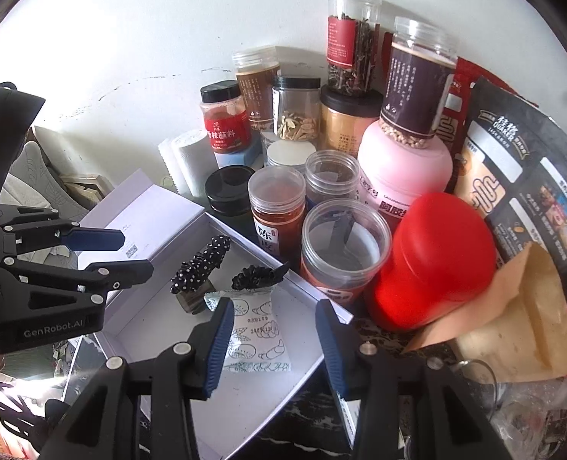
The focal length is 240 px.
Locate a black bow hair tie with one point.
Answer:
(259, 277)

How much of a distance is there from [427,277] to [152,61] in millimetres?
496

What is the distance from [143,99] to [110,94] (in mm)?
112

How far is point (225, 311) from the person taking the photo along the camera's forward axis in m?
0.10

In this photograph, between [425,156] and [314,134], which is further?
[314,134]

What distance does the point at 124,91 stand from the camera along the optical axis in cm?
34.0

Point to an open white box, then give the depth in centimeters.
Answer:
[305, 362], 23.2 centimeters

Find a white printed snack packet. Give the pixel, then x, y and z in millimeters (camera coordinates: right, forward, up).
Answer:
(257, 341), at (-25, 211, -109)

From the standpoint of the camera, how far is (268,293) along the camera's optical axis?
0.25 metres

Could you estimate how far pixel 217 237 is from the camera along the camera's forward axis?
0.28 meters

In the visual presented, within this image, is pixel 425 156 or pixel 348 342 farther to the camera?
pixel 425 156

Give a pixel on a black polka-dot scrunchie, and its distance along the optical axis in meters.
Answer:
(201, 265), 0.240 meters

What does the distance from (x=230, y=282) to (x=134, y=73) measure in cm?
42.9

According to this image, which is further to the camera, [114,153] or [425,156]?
[114,153]

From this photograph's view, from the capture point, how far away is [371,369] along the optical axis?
65mm

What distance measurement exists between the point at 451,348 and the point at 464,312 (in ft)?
0.39

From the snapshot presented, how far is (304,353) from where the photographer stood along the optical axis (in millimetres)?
238

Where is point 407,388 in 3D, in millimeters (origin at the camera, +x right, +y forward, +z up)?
(45, 61, -55)

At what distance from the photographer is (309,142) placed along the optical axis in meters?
0.28

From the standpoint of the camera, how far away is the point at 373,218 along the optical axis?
0.717 ft

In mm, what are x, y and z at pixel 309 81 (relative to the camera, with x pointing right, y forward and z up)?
(32, 230, 172)
